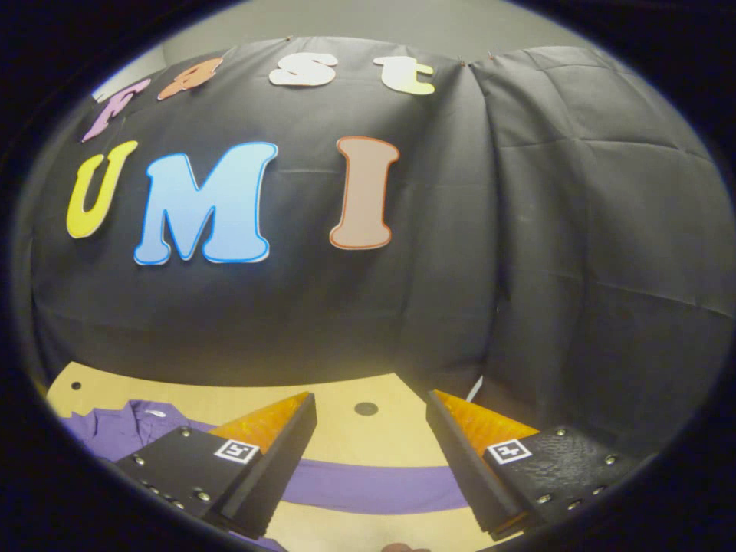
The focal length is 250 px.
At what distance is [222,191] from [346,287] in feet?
1.287

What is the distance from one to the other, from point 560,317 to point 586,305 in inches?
2.92

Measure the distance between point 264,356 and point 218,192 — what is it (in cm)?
45.1

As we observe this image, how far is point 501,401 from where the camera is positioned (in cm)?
52.7

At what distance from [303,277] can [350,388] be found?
333 mm

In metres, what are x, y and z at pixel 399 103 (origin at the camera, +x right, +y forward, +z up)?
(0.089, 0.568, 0.593)

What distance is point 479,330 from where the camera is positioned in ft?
2.080

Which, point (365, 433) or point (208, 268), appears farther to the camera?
point (208, 268)

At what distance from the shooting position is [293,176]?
0.500 m

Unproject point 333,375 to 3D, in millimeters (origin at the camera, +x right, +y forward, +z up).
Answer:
(-97, 616, -306)

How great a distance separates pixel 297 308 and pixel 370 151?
1.570 feet

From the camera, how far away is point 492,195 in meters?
0.601

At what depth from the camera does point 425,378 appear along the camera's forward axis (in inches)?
26.11

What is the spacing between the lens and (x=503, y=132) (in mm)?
545

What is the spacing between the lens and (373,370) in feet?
2.164

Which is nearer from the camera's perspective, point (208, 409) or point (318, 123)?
point (208, 409)

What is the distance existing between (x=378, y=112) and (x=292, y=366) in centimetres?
81.8

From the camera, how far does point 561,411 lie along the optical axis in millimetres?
363

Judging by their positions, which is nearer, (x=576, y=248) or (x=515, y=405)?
(x=576, y=248)

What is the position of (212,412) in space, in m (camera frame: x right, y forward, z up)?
(-0.346, 0.379, -0.335)

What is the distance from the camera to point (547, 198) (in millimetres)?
467
